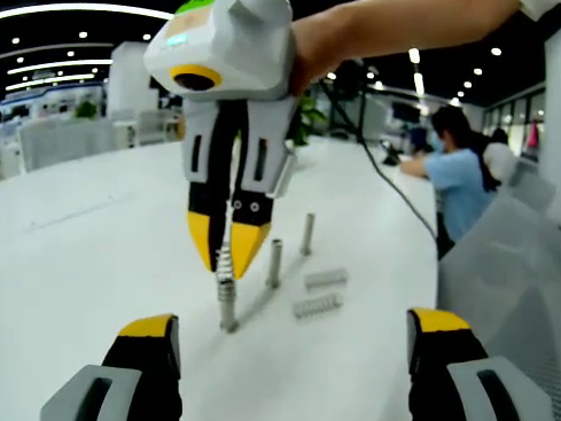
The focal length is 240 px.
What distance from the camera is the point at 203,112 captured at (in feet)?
0.504

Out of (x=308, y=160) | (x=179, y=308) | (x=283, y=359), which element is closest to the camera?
(x=283, y=359)

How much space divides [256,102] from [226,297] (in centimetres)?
14.8

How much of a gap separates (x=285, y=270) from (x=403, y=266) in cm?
17.5

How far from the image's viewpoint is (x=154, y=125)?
2741 mm

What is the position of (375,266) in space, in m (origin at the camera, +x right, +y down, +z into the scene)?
(0.134, 0.080, 0.319)

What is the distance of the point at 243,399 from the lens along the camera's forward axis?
0.457 ft

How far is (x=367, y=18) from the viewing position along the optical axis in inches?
5.58

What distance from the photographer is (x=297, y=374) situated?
166mm

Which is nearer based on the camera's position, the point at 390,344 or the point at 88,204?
the point at 390,344

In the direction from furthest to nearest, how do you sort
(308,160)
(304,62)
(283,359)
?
(308,160), (283,359), (304,62)

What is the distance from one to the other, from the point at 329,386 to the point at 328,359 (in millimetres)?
28

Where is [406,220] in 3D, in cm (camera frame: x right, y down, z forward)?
(27.4, 2.4, 48.0)

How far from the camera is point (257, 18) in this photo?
8.8 centimetres

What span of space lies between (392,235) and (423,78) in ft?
20.491

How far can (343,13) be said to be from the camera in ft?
0.462

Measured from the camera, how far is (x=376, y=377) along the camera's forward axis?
15.9cm

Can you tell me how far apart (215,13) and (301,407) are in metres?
0.242

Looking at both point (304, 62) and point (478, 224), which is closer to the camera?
point (304, 62)

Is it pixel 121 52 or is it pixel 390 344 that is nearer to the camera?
pixel 390 344

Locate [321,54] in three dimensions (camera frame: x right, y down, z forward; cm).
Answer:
(2.9, -11.2, 14.7)

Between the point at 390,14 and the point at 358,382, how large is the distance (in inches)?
12.12

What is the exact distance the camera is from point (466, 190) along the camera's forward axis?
0.823 meters
